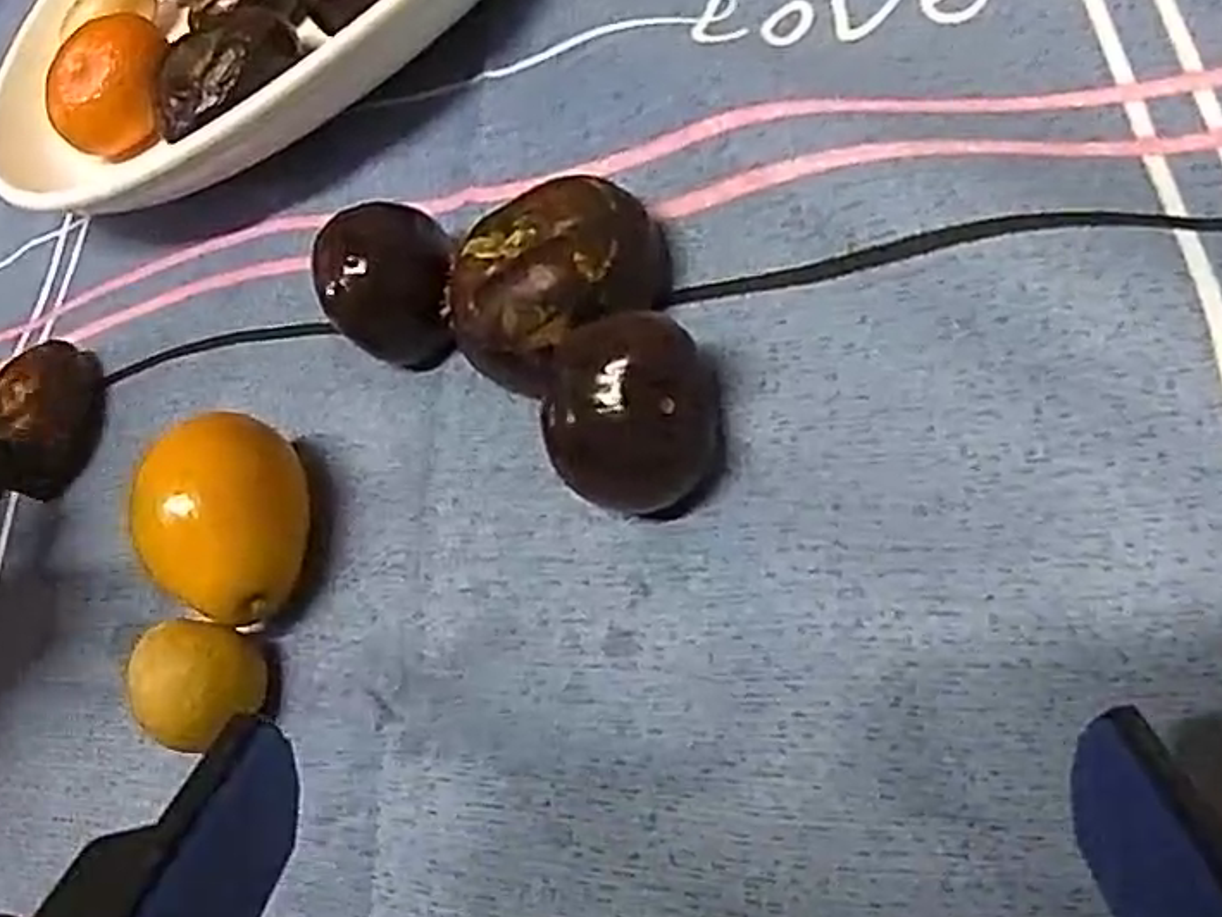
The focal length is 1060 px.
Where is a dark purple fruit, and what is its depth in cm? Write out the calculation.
Location: (374, 255)
Edge pixels: (379, 204), (382, 361)
Span in the image = sqrt((382 - 379)^2 + (361 - 204)^2) = 157 px
True span: about 3.2 cm
Depth = focal length * true span / span in the image = 1060 * 3.2 / 157 = 21.6 cm
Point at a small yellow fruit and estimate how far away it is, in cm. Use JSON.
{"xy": [192, 676], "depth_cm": 17.7}
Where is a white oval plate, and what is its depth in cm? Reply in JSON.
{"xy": [30, 162], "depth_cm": 28.6}
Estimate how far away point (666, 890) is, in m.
0.146
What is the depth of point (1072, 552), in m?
0.146
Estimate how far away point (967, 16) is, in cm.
19.6
